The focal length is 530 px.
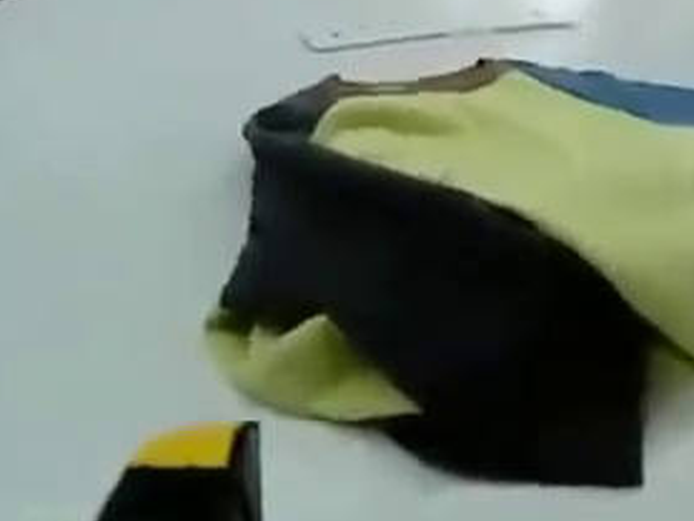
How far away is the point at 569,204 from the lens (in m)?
0.16

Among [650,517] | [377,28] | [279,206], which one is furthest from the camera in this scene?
[377,28]

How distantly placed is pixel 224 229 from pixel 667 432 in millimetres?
217

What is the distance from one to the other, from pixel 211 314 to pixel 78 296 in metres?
0.08

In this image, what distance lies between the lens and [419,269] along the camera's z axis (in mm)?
174

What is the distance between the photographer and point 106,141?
13.15 inches

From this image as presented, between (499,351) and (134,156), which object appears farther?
(134,156)

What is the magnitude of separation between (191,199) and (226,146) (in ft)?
0.17

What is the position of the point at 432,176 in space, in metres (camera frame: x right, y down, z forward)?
(0.045, -0.044, 0.277)

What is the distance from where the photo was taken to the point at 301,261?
8.06 inches

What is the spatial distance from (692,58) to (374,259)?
0.47m

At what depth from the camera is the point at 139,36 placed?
0.48 meters

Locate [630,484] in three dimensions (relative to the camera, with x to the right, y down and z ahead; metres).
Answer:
(0.089, 0.080, 0.151)

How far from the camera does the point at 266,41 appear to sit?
17.71 inches

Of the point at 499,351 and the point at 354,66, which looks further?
the point at 354,66

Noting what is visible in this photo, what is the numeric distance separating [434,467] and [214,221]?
164 millimetres

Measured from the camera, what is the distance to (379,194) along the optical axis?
7.49 inches

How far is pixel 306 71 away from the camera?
39.8 centimetres

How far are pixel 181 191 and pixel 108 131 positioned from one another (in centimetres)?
10.9

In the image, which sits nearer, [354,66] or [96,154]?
[96,154]

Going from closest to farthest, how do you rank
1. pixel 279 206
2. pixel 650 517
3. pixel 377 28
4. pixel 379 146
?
pixel 650 517, pixel 279 206, pixel 379 146, pixel 377 28

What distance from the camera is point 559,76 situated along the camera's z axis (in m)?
0.37

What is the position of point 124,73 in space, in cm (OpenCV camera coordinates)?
(-20.5, -15.0, 41.7)
